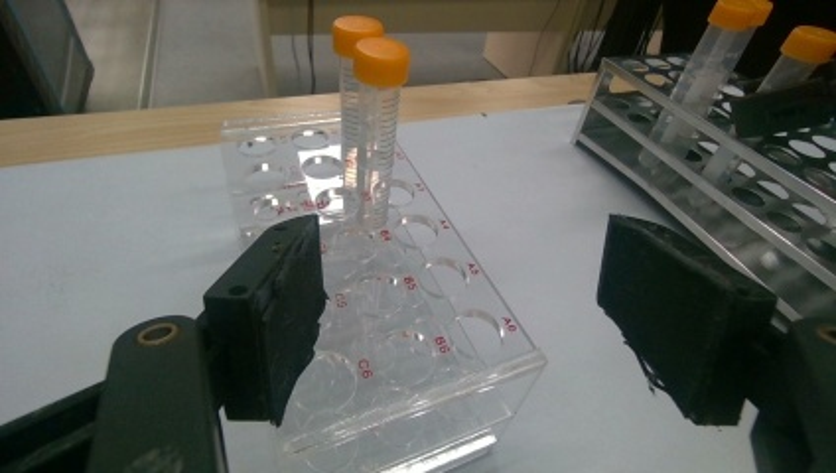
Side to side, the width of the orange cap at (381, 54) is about 1.9 centimeters.
